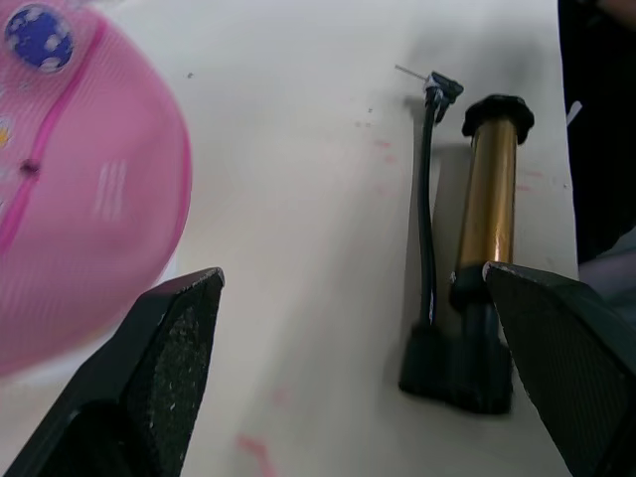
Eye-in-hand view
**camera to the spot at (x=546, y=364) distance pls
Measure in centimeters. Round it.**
8 cm

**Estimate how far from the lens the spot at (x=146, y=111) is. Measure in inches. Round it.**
8 in

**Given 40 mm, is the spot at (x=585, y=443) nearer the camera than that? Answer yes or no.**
No

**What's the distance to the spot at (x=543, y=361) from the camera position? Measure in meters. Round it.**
0.08 m

